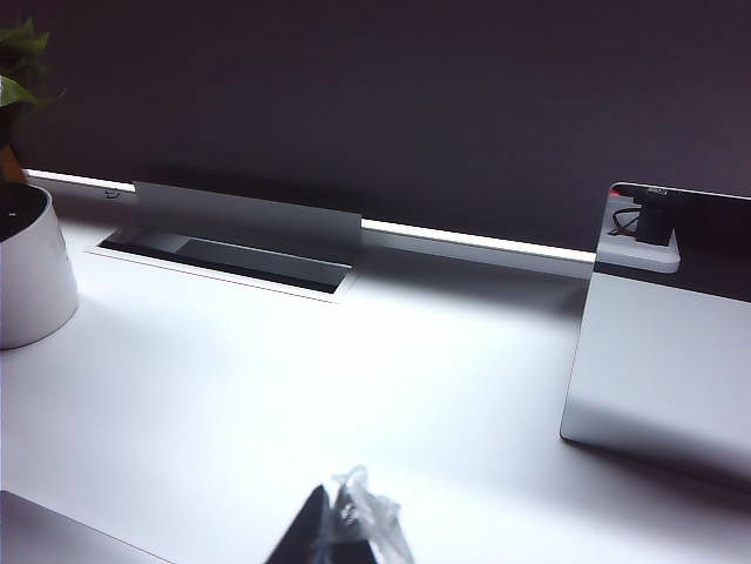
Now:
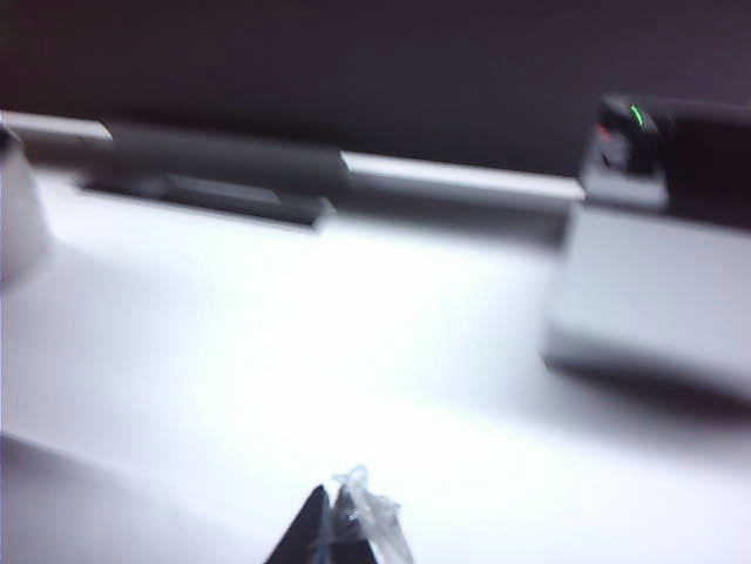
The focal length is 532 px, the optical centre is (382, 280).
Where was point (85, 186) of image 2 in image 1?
[109, 242]
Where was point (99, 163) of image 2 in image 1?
[124, 221]
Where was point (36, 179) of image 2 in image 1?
[63, 234]
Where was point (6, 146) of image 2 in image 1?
[38, 203]
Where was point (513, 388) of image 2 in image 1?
[528, 463]
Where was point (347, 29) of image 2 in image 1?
[368, 103]
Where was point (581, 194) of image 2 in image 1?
[596, 263]
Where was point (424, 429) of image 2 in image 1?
[435, 504]
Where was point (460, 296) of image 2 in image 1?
[474, 364]
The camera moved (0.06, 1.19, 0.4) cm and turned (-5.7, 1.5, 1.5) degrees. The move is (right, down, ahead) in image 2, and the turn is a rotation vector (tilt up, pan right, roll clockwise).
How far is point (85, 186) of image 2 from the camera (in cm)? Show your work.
Same point in image 1: (109, 242)
Lens distortion: small
Without the rotation = (109, 242) rotated by (5.7, -1.5, -1.5) degrees = (86, 195)
Parallax in y = 195 - 186 = 9 px, too small to triangulate
Depth by eye ≈ 74.4 cm
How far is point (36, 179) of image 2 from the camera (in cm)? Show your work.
Same point in image 1: (63, 234)
Lens distortion: small
Without the rotation = (63, 234) rotated by (5.7, -1.5, -1.5) degrees = (38, 188)
Parallax in y = 188 - 179 = 9 px, too small to triangulate
Depth by eye ≈ 77.1 cm
